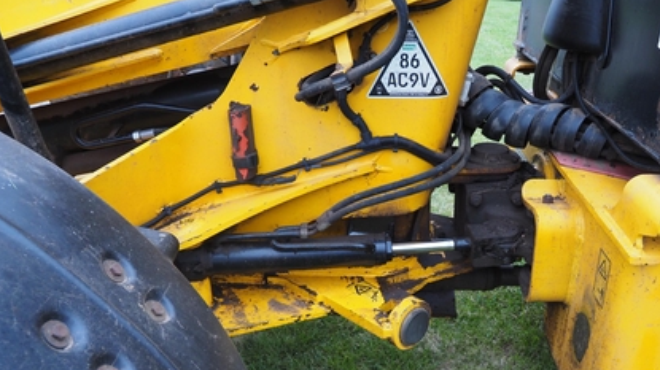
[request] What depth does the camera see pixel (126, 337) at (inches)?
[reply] approximately 45.2 inches
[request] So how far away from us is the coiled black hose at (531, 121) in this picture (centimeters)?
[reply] approximately 182.3 centimeters
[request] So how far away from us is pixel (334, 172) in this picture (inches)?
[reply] approximately 70.3 inches
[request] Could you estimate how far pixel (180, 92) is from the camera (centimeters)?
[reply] approximately 184.3 centimeters
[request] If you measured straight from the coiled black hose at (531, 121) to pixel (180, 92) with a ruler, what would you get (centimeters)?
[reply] approximately 75.4 centimeters
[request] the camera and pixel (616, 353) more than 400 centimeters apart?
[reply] no
